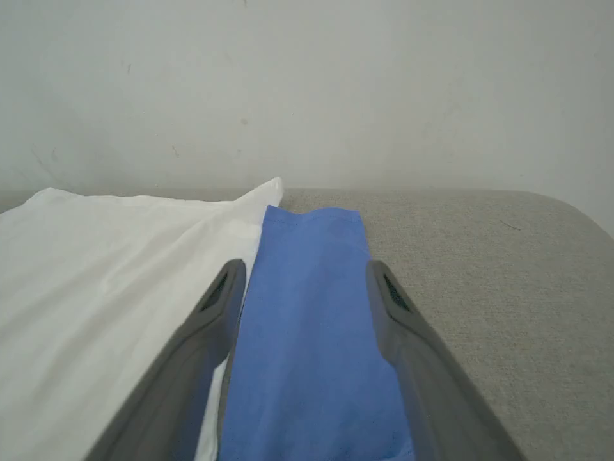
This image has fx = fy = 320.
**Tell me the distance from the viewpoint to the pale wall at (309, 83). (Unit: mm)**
438 mm

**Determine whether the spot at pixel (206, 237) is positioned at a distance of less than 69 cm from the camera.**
yep

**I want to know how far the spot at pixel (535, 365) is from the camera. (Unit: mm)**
206 mm

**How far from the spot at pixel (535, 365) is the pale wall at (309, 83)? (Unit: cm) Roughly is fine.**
40 cm

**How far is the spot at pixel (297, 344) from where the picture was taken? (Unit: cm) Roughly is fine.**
22 cm

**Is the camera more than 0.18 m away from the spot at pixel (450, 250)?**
yep

